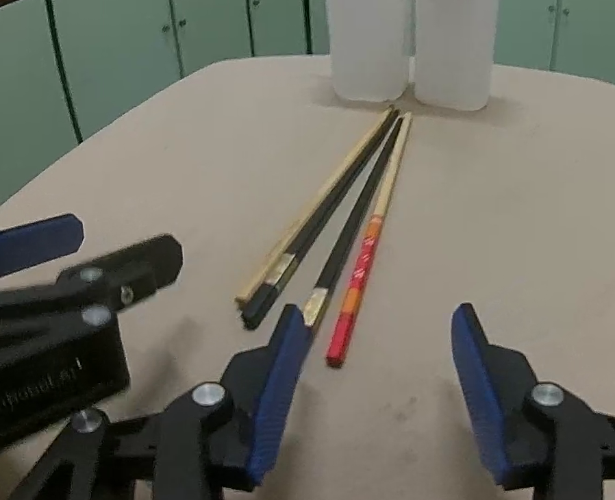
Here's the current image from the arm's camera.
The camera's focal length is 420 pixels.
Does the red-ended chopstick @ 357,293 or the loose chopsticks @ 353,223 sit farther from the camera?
The loose chopsticks sits farther back.
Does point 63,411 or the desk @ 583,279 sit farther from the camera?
The desk @ 583,279 sits farther back.
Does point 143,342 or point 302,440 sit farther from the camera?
Point 143,342 sits farther back.
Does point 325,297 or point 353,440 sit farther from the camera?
Point 325,297 sits farther back.
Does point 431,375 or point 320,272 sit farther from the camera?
Point 320,272 sits farther back.
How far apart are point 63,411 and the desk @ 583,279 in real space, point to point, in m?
Around 0.197 m, point to point.
